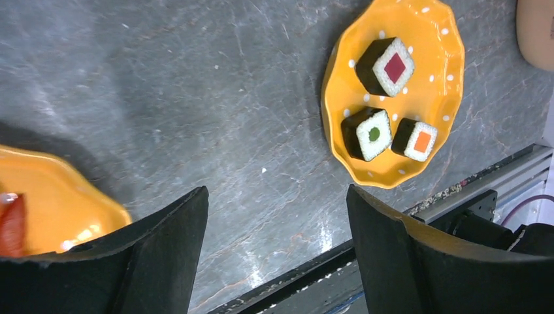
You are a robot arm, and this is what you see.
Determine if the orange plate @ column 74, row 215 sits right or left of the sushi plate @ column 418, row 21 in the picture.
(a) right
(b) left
b

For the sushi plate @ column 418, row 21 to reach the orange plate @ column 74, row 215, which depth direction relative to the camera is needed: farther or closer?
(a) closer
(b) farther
a

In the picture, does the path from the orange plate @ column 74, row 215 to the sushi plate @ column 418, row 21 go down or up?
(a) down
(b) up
b

